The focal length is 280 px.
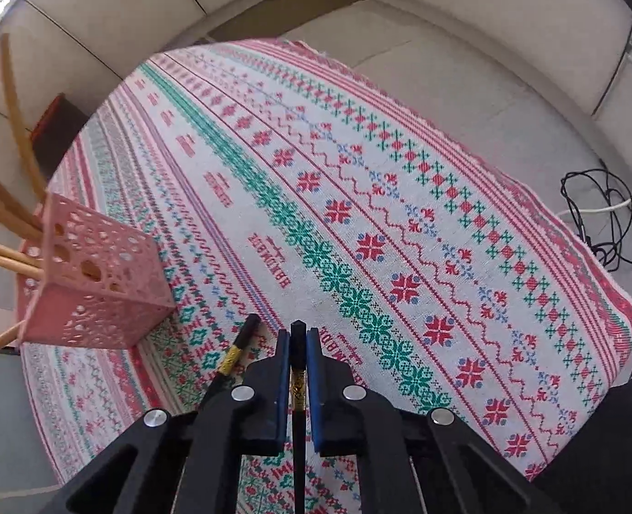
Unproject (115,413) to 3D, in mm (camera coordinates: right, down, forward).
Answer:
(-171, 134, 168)

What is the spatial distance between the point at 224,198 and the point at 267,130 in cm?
6.0

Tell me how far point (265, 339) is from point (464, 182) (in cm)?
14.3

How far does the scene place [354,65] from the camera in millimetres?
527

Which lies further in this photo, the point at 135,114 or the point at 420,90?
the point at 420,90

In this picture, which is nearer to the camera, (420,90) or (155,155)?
(155,155)

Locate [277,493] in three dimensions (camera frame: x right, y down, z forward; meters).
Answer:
(-0.021, 0.140, 0.123)

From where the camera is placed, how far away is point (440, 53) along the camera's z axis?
0.478 m

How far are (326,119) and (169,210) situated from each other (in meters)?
0.137

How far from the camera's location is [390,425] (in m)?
0.062

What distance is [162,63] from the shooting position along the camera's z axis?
0.288 metres

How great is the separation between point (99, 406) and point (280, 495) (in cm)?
18.7

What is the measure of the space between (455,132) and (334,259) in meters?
0.424

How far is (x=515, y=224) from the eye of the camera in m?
0.127

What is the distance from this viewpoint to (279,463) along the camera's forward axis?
129 mm

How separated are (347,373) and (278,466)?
3.76 inches

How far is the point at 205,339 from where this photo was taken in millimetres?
161

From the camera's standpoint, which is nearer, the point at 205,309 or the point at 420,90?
the point at 205,309

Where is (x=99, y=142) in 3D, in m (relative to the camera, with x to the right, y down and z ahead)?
(-0.290, -0.161, 0.277)

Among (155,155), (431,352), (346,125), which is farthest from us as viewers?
(155,155)

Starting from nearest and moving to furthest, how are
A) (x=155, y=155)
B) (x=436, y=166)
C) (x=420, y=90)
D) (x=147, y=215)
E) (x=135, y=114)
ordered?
(x=436, y=166)
(x=147, y=215)
(x=155, y=155)
(x=135, y=114)
(x=420, y=90)

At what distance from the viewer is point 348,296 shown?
14.5 cm

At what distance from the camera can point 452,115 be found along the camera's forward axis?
17.02 inches
